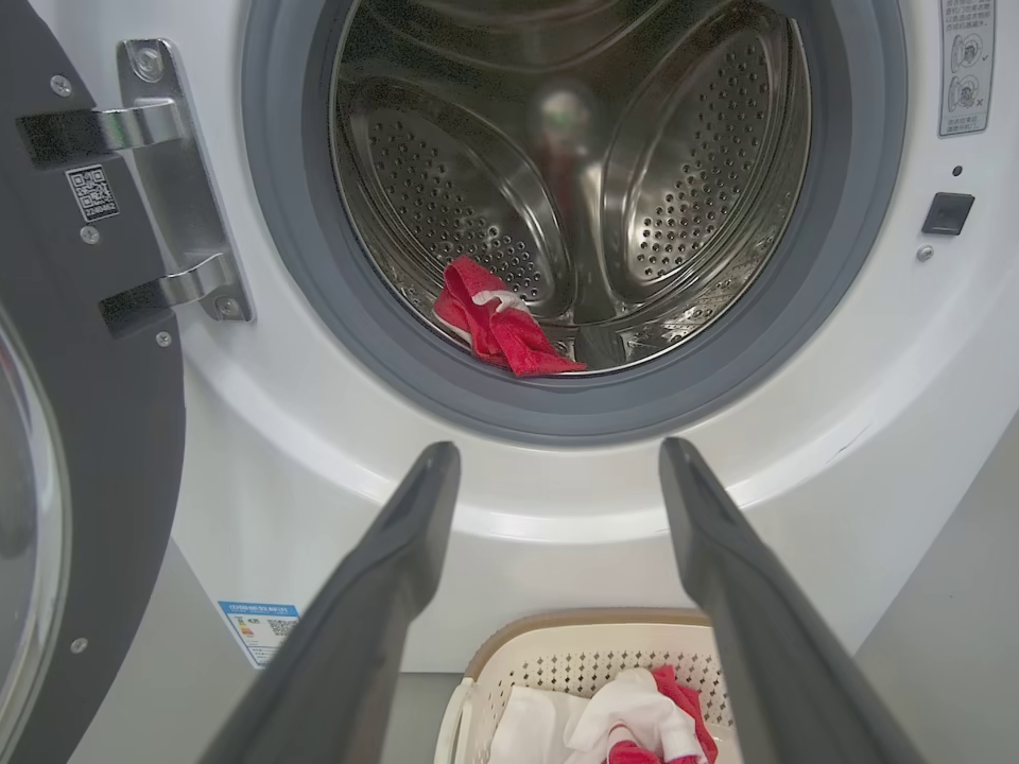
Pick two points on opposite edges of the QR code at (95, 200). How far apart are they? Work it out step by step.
True size ≈ 2.0 cm
Edge pixels: (83, 168), (102, 218)
Apparent size = √((102 − 83)² + (218 − 168)²) = 53 px
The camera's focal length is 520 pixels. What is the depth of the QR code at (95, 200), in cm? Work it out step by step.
Depth = focal length × true size ÷ apparent size = 520 × 2.0 ÷ 53 = 19.6 cm
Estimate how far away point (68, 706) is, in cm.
22.1
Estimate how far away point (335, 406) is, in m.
0.341
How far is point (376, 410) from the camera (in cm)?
34.3
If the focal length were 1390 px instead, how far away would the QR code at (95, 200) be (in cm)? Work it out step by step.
Depth = focal length × true size ÷ apparent size = 1390 × 2.0 ÷ 53 = 52.5 cm
